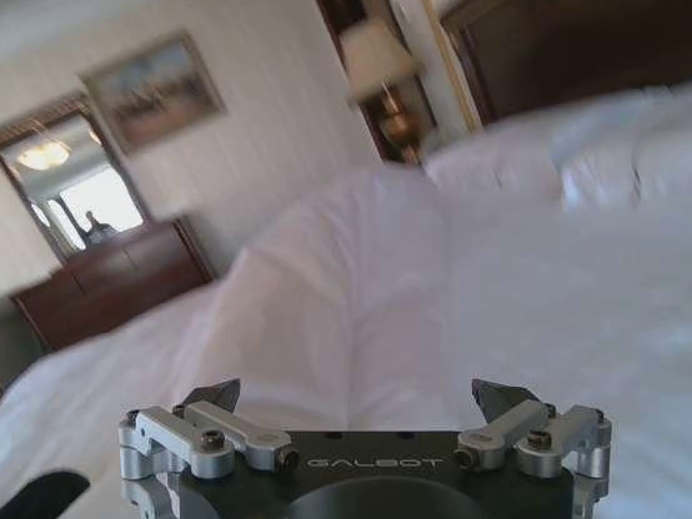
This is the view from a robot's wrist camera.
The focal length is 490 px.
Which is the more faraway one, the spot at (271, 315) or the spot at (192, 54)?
The spot at (192, 54).
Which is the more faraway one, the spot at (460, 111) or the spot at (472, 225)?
The spot at (460, 111).
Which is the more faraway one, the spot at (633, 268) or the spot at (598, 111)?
The spot at (598, 111).
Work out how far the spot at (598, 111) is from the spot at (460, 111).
3.6 ft.
